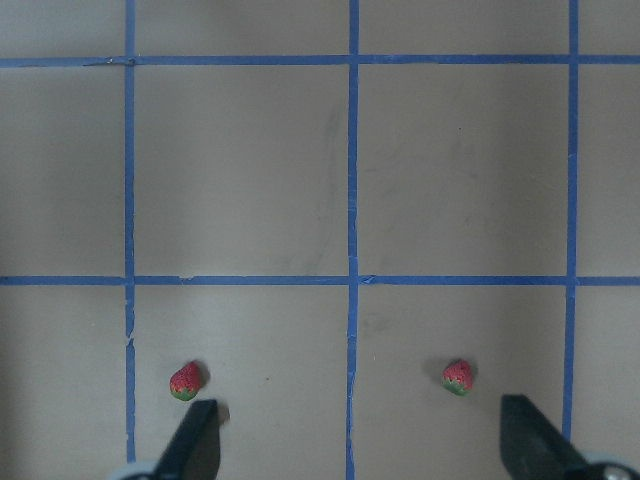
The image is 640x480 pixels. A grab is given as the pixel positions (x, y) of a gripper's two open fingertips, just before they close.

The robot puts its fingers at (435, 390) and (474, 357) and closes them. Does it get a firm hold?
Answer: Yes

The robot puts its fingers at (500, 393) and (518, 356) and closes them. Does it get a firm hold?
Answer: No

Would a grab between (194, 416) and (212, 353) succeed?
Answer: No

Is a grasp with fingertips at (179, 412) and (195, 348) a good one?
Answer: Yes

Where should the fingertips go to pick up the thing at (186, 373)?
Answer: [[169, 364], [206, 397]]

